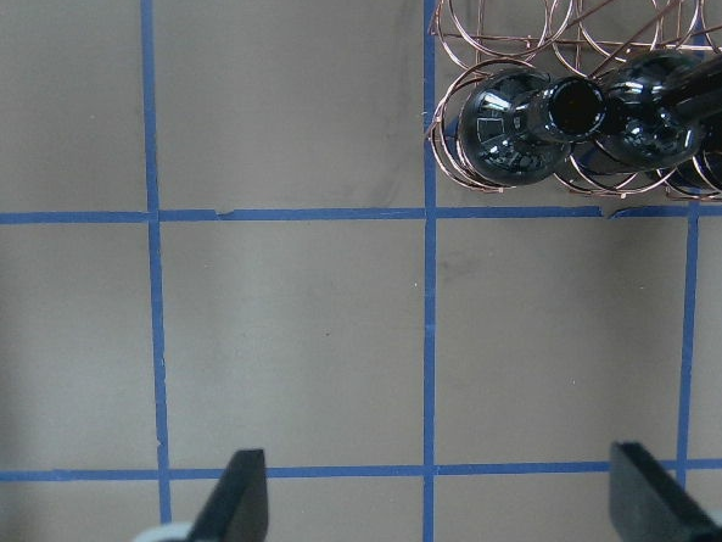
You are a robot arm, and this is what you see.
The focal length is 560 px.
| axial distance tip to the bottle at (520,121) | 14.8 cm. |
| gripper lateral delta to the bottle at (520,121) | Right: 5.5 cm. |
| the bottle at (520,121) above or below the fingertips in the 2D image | Above. |
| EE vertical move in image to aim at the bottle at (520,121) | Up. |
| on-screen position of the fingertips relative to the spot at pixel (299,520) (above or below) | Above. |
